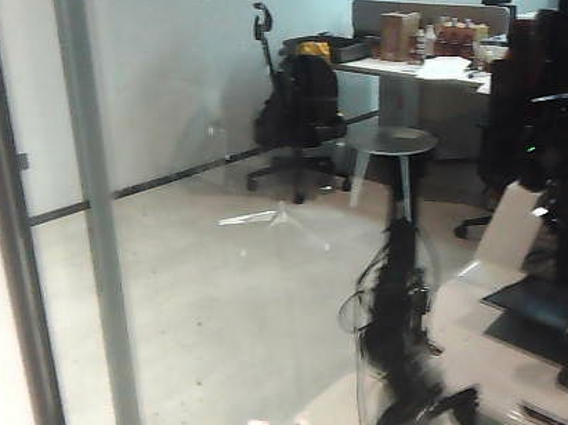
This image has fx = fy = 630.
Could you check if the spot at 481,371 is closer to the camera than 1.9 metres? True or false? True.
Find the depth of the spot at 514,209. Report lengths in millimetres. 1466 millimetres.
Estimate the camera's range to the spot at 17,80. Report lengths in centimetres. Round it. 65 centimetres.
